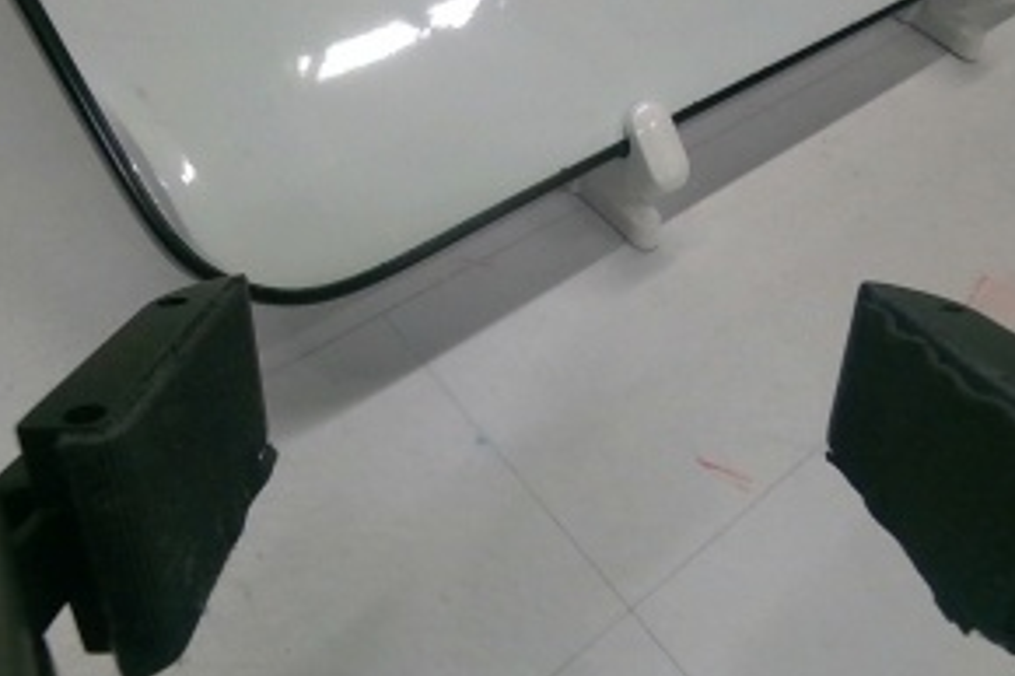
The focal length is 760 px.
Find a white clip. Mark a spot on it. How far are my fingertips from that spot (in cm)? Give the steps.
Where the fingertips would meet: pixel (537, 363), depth ≈ 10.8 cm
White clip: pixel (621, 190), depth ≈ 20.4 cm
Forward = object depth - fingertip depth = 20.4 - 10.8 = 9.6 cm
Right of the fingertips ≈ 2.7 cm
Down from the fingertips ≈ -5.0 cm
Distance = sqrt(forward^2 + right^2 + down^2) = sqrt(9.6^2 + 2.7^2 + (-5.0)^2) = 11.2 cm
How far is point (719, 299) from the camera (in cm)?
20.8
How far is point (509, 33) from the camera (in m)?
0.172
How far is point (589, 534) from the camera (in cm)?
16.8
